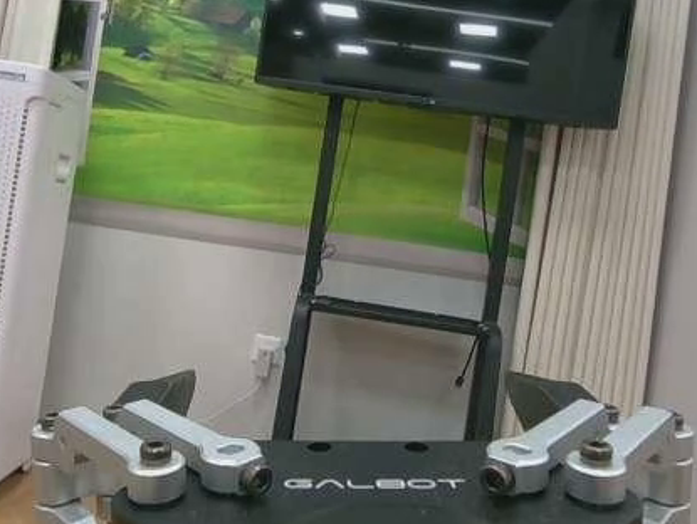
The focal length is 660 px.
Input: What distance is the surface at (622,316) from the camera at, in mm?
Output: ~1865 millimetres
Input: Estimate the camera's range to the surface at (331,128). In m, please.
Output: ~1.875 metres
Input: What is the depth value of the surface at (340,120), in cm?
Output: ~187.7 centimetres
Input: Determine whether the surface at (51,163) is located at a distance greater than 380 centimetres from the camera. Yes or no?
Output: No
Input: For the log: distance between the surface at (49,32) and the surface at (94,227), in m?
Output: ~0.594 metres
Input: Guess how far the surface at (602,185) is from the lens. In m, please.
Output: ~1.859 metres
